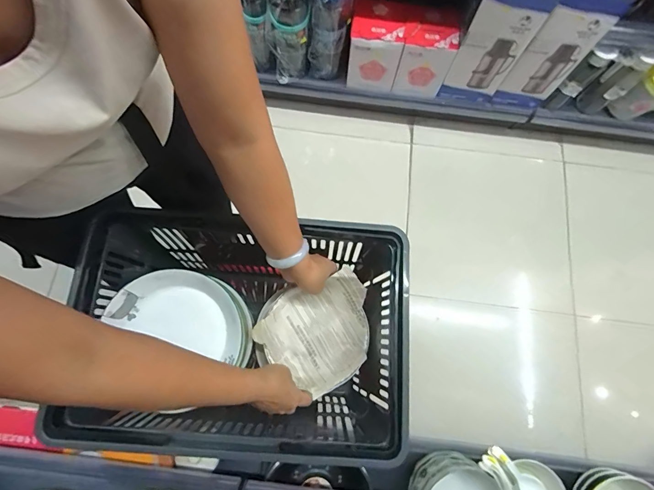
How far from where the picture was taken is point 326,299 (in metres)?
0.61

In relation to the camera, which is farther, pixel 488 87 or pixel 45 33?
pixel 488 87

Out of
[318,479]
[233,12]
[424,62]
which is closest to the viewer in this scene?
[233,12]

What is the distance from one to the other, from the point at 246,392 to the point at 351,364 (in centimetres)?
21.8

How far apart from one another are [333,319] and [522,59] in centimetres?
95.9

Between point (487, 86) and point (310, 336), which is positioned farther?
point (487, 86)

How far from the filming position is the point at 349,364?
0.59 metres

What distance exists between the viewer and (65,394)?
0.28 m

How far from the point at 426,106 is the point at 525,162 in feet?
1.47

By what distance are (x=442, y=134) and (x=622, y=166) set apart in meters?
0.65

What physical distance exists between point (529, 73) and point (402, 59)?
1.261 feet

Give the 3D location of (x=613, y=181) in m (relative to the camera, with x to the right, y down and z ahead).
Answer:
(1.059, -0.236, 1.276)

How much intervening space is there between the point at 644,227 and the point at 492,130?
0.65 metres

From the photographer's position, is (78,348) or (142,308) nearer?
(78,348)

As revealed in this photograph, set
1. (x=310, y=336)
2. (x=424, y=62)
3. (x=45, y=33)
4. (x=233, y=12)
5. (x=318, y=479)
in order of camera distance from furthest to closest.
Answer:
(x=424, y=62) > (x=318, y=479) > (x=310, y=336) > (x=233, y=12) > (x=45, y=33)

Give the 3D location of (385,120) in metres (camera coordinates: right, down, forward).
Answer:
(0.223, -0.476, 1.323)

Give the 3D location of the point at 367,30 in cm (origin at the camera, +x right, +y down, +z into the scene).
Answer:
(11.9, -63.1, 101.7)

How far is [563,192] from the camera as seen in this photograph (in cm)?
130.5

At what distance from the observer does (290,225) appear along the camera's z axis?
0.45m

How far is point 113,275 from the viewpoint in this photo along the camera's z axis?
0.54 meters

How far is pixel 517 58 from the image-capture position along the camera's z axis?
100.6 cm

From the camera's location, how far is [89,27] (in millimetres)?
209

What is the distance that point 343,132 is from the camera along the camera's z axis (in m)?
1.35
